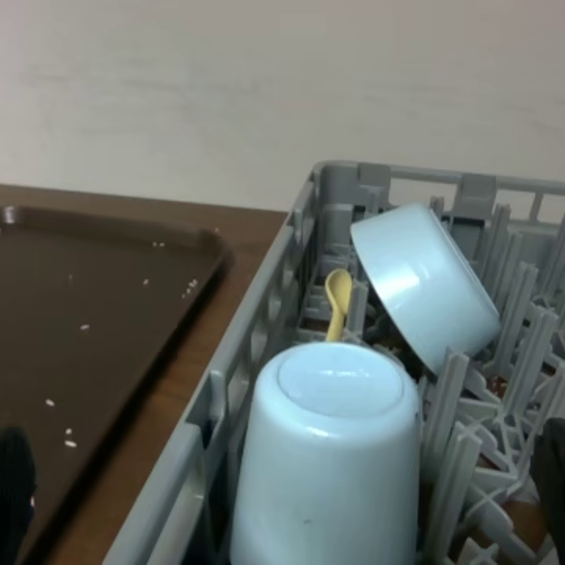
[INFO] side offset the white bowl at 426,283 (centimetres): 8 right
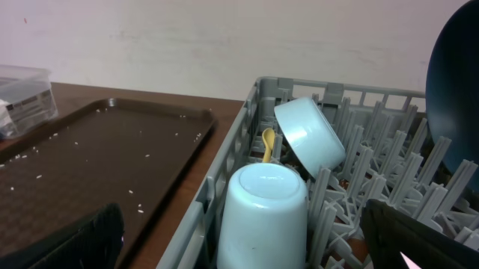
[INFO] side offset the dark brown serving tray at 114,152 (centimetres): 21 left
